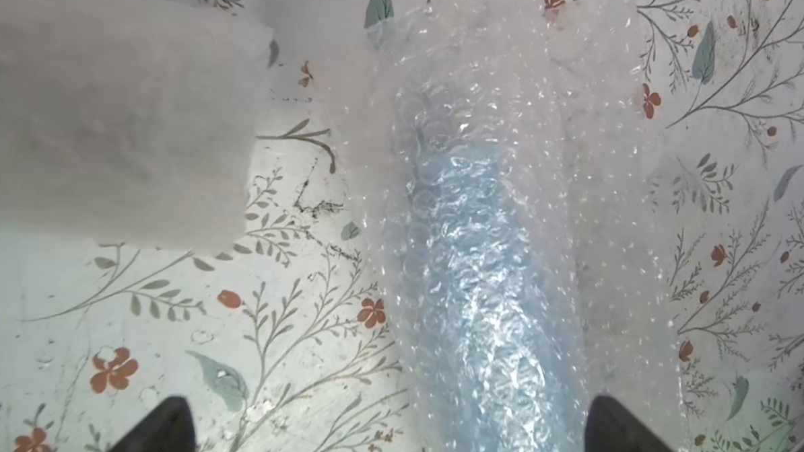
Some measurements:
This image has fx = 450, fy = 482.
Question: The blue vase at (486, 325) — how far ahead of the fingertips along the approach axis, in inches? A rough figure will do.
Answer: 3 inches

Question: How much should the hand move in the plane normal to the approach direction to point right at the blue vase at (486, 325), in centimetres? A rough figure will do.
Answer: 4 centimetres right, then 4 centimetres down

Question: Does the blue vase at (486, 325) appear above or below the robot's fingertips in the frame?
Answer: above

